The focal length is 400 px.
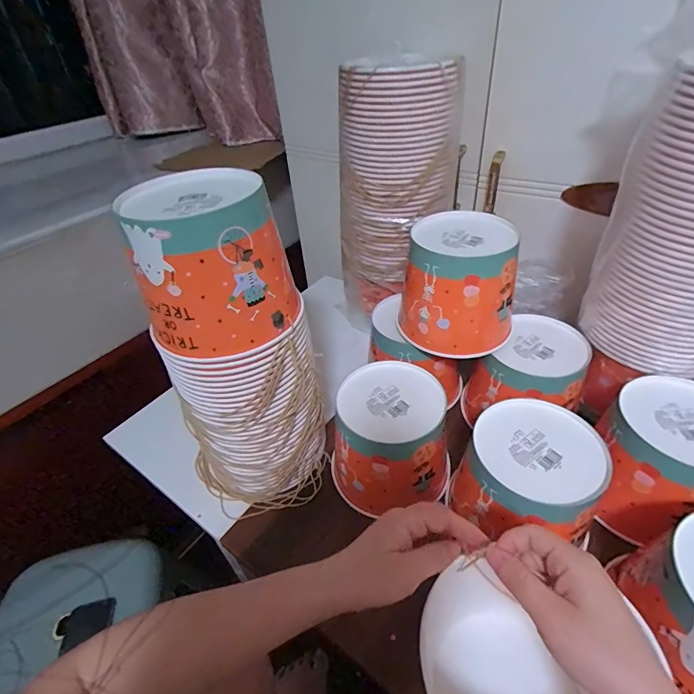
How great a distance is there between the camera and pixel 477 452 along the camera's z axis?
41.6cm

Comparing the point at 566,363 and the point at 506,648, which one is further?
the point at 566,363

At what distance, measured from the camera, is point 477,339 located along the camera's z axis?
0.509 meters

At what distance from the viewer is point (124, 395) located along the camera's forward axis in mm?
941

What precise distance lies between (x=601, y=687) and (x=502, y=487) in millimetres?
177

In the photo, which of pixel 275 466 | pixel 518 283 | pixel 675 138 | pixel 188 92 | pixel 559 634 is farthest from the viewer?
pixel 188 92

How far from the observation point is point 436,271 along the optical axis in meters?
0.474

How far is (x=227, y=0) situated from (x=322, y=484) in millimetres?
1210

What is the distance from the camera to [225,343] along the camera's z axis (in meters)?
0.377

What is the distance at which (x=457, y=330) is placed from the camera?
0.502m

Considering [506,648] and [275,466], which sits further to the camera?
[275,466]

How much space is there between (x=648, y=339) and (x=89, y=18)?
170.0 cm

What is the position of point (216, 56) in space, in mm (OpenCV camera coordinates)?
(-343, -764, 1052)

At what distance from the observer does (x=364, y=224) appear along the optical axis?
644 millimetres

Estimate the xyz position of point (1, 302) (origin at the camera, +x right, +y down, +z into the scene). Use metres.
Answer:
(-0.598, -0.076, 0.693)

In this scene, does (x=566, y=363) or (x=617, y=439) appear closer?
(x=617, y=439)

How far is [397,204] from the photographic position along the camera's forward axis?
1.963 feet

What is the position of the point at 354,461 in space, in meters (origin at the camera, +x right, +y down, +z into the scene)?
(0.008, 0.134, 0.468)

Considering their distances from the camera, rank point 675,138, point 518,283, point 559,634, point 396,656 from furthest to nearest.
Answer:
1. point 518,283
2. point 396,656
3. point 675,138
4. point 559,634

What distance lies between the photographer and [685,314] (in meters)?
0.422

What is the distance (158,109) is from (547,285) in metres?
1.399

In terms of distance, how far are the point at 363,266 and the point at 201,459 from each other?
1.326 ft

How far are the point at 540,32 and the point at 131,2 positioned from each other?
1.272 meters
